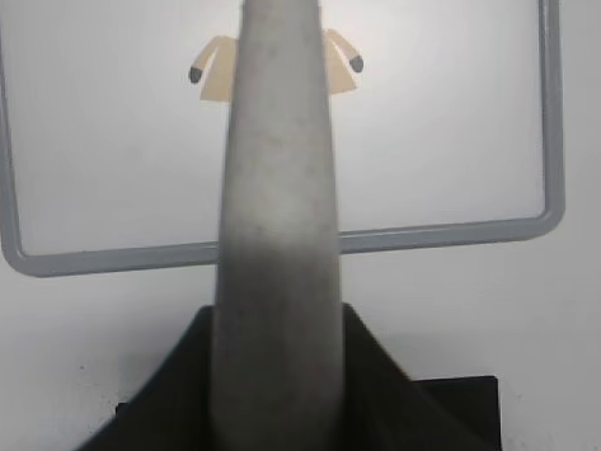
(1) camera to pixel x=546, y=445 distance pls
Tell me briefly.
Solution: 25.8 centimeters.
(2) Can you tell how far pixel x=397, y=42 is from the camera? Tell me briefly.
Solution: 24.1 centimeters or so.
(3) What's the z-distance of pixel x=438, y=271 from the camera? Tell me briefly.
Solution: Estimated at 25.3 centimeters.
